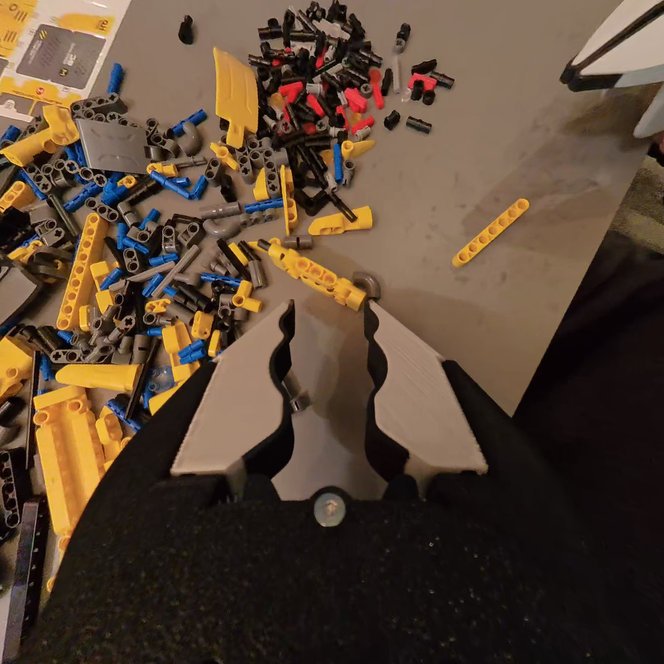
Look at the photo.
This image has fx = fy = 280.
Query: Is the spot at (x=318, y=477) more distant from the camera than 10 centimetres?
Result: yes
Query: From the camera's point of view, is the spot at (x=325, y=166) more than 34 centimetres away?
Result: no
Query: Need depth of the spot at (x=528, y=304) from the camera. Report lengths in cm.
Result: 16.4 centimetres
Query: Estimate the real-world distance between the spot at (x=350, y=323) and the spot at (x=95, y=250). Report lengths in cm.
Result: 15.9 centimetres
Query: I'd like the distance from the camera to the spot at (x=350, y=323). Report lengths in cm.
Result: 16.5 centimetres
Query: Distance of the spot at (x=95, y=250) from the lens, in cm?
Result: 16.7 centimetres
